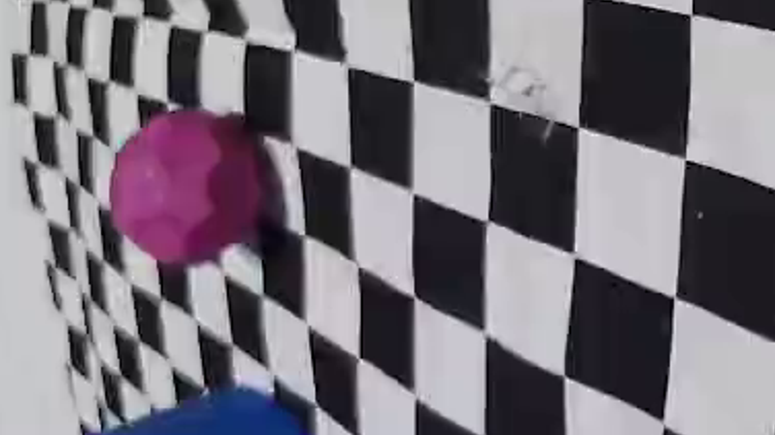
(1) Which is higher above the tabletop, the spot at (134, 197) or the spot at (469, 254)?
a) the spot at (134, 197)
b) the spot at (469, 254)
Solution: a)
